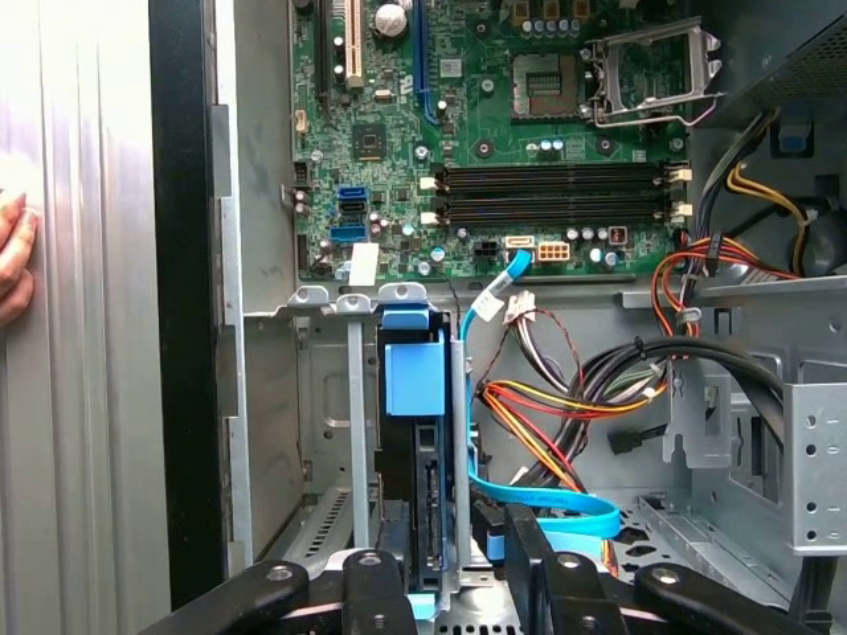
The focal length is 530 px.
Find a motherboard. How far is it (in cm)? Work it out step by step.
Location: (451, 146)
Opposite edges: (294, 140), (686, 140)
Size in pixels = 686 - 294 = 392 px
Real size ≈ 24.2 cm
Depth = focal length · real size / size in pixels = 530 · 24.2 / 392 = 32.7 cm
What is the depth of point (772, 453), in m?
0.318
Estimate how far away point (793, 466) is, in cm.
18.0
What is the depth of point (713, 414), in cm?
28.1
